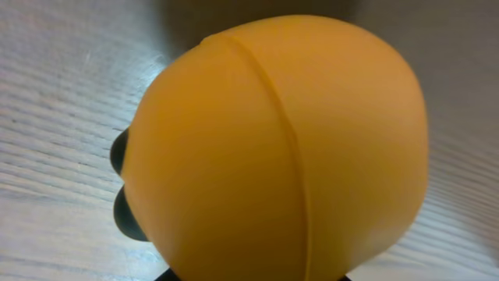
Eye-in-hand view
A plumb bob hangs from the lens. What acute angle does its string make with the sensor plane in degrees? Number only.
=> 56
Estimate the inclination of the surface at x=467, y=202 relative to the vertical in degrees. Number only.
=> 90
